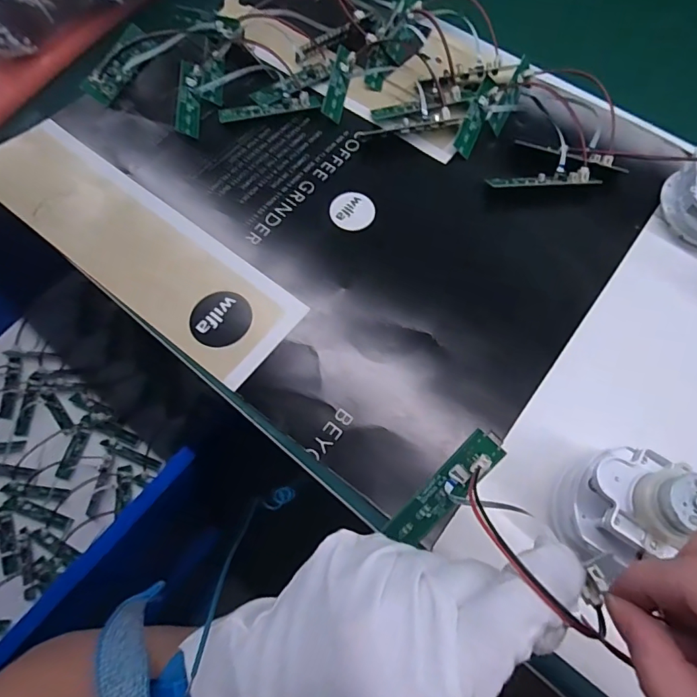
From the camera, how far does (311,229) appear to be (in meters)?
0.35

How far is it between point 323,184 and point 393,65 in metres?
0.15

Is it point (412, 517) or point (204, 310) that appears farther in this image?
point (204, 310)

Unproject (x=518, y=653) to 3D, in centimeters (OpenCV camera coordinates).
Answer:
(5.0, 9.0, 13.5)

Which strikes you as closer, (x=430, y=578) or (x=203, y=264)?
(x=430, y=578)

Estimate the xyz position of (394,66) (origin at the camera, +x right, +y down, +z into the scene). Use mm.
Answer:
(42, -253, 410)

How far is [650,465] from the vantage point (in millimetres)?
214

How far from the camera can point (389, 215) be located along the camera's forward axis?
1.151 ft

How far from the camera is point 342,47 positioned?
1.341 ft

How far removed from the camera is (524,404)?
285 millimetres

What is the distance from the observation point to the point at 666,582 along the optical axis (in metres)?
0.13

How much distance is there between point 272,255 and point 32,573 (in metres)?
0.54

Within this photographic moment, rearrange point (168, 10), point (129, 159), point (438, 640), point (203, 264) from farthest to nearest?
point (168, 10), point (129, 159), point (203, 264), point (438, 640)

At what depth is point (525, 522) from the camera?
10.00 inches

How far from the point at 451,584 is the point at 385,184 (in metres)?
0.29

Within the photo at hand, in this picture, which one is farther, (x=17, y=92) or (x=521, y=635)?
(x=17, y=92)

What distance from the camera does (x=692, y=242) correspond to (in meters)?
0.32

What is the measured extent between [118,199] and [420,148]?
0.775 ft

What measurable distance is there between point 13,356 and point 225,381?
543 mm

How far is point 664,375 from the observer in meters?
0.30

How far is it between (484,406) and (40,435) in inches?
24.60

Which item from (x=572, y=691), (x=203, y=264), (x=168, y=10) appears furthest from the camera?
(x=168, y=10)

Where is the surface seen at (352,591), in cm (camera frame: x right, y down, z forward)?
(0.2, 7.8, 14.9)
